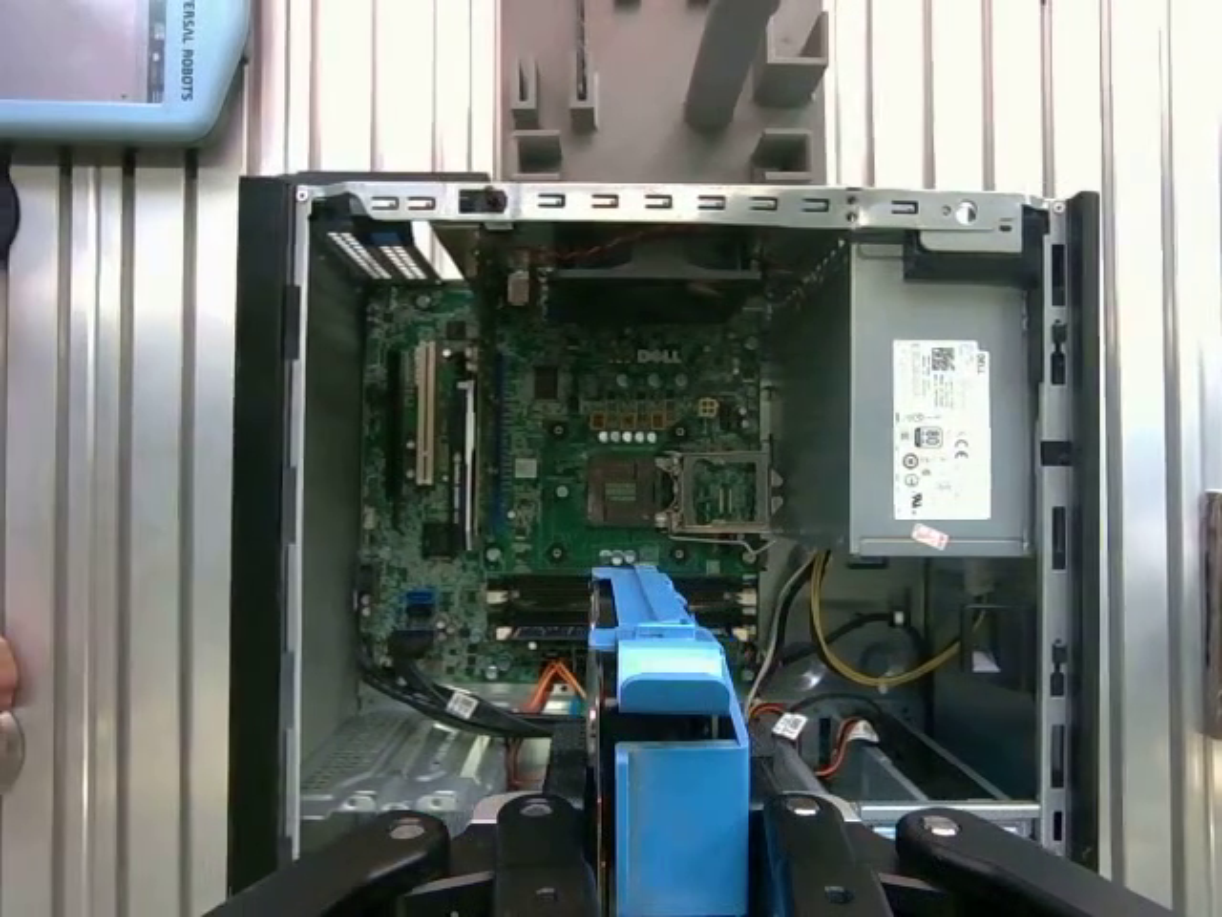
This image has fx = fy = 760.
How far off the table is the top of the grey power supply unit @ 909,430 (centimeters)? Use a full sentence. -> The top of the grey power supply unit @ 909,430 is 16.3 cm above the table.
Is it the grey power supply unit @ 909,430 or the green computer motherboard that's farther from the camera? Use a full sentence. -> In this photo, of the grey power supply unit @ 909,430 and the green computer motherboard, the more distant one is the green computer motherboard.
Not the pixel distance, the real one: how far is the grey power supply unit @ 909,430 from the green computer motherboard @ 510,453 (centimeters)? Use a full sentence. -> A straight line from the grey power supply unit @ 909,430 to the green computer motherboard @ 510,453 would be 23.5 cm long.
